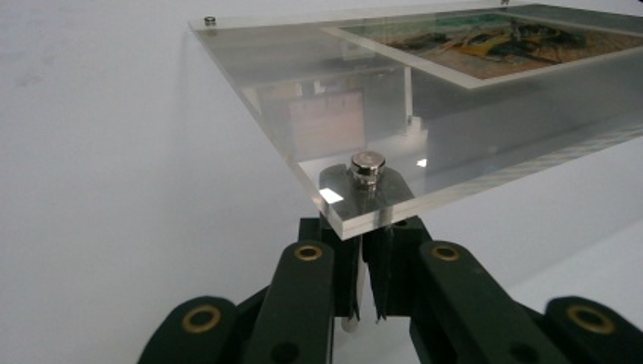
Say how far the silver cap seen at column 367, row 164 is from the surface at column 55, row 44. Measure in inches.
9.6 inches.

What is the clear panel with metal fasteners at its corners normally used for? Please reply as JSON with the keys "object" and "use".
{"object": "clear acrylic frame", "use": "displaying a picture or print on a wall"}

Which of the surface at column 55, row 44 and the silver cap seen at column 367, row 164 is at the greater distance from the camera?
The surface at column 55, row 44.

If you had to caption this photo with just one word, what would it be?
Gripper

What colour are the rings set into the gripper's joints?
Gold or brass

